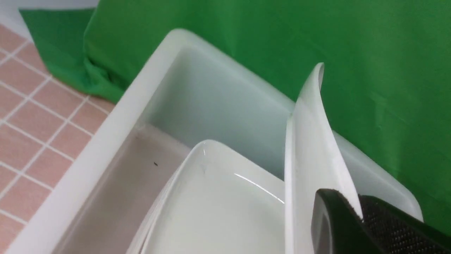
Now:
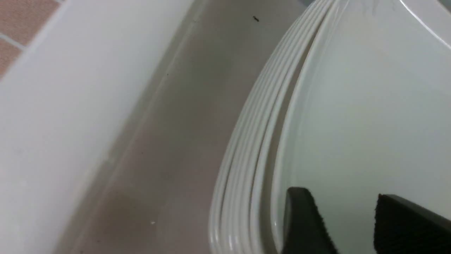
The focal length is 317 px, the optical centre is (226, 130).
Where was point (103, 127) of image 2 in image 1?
out of view
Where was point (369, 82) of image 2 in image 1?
[215, 214]
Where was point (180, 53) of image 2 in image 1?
[95, 203]
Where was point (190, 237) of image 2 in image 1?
out of view
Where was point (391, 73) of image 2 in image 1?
[231, 205]
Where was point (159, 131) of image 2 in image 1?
out of view
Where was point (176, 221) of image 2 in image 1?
out of view
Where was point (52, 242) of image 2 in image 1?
out of view
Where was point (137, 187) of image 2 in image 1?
out of view
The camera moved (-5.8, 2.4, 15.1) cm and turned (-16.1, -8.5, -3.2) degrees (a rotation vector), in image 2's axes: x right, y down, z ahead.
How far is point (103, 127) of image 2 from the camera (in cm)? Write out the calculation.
Match in image 1: out of view, so can't triangulate
Depth ≈ 18.7 cm
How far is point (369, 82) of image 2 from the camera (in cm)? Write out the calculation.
Match in image 1: (215, 214)
Lens distortion: small
Corrected for the turn = (215, 214) rotated by (16.1, 8.5, 3.2) degrees = (260, 124)
Disparity in x = 260 − 369 = -109 px
Pixels from centre = 260 − 226 = 34 px
Depth = (focal length × move right − pixels from centre × move ahead) ÷ disparity = (317 × (-5.8) − 34 × 15.1) ÷ (-109) = (-1838.6 − 513.4) ÷ (-109) = -2352 ÷ (-109) = 21.6 cm
